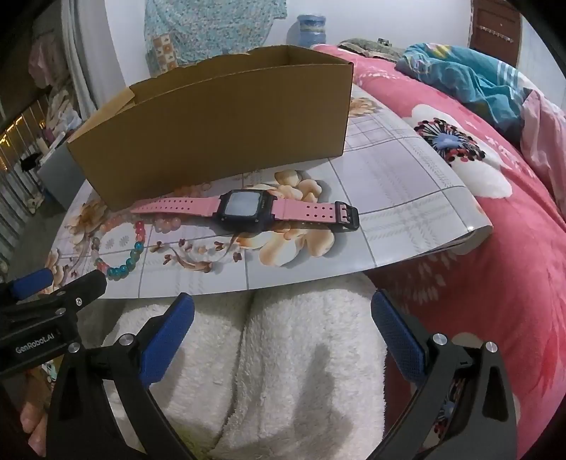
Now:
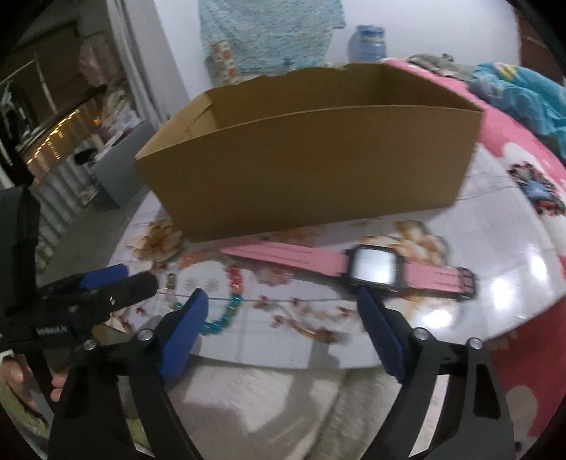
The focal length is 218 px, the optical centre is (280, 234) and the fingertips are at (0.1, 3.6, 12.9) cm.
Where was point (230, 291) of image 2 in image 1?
[135, 242]
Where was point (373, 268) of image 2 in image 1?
[241, 206]
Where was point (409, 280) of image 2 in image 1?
[275, 212]
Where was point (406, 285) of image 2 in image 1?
[271, 216]
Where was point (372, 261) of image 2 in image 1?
[241, 200]
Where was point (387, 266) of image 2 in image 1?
[255, 203]
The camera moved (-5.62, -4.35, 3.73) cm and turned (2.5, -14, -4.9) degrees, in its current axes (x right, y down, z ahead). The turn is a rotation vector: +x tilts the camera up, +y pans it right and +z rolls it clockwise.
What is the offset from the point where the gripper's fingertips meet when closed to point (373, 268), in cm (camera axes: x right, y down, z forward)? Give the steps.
Match in image 1: (241, 206)
Lens distortion: too large to triangulate
Estimated depth ≈ 15.3 cm
Right of the camera ≈ 7.0 cm
Down from the camera ≈ 2.6 cm
From the fingertips = (right, down, depth) - fingertips = (7.0, 2.6, 15.3) - (0.1, 3.6, 12.9) = (6.9, -1.0, 2.4) cm
Between the fingers? no
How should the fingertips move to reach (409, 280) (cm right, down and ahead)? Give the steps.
Match in image 1: (275, 212)
Lens distortion: too large to triangulate
Estimated depth ≈ 14.3 cm
Right of the camera ≈ 9.9 cm
Down from the camera ≈ 3.5 cm
From the fingertips = (right, down, depth) - fingertips = (9.9, 3.5, 14.3) - (0.1, 3.6, 12.9) = (9.8, -0.1, 1.4) cm
Between the fingers? no
